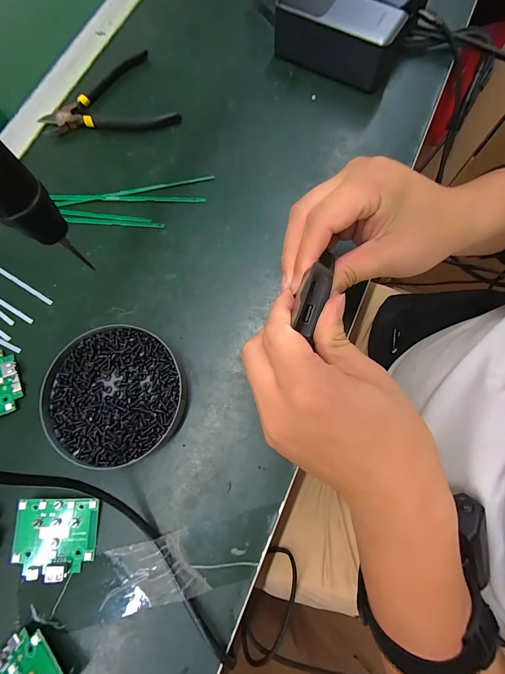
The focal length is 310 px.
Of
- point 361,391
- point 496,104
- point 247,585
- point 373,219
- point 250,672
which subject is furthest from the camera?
point 496,104

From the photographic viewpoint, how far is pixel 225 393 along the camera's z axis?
0.882 feet

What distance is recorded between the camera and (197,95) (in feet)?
1.178

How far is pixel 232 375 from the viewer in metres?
0.272

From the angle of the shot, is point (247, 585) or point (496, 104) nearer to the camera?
point (247, 585)

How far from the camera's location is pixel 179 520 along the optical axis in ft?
0.807

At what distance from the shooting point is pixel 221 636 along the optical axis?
224 mm

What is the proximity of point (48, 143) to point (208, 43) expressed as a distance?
0.225 m

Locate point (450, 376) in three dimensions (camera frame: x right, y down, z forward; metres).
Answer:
(0.180, 0.036, 0.285)

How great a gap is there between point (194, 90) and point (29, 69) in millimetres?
662

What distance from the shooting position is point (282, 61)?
36.8 cm

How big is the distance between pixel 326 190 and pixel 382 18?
261mm

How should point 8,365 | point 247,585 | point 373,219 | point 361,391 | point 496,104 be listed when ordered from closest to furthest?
1. point 361,391
2. point 373,219
3. point 247,585
4. point 8,365
5. point 496,104

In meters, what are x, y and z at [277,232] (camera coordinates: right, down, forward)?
(0.025, -0.103, 0.308)

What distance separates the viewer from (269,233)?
1.013ft

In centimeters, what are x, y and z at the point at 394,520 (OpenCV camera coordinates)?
(7.6, 9.9, 16.8)

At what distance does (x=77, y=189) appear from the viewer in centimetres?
32.8

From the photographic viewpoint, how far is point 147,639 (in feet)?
0.746

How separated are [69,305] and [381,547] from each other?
31.2 centimetres

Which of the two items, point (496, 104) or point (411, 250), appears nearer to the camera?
point (411, 250)

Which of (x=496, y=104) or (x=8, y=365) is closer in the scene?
(x=8, y=365)

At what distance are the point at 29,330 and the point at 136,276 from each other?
0.110 m

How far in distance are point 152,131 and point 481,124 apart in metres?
0.573
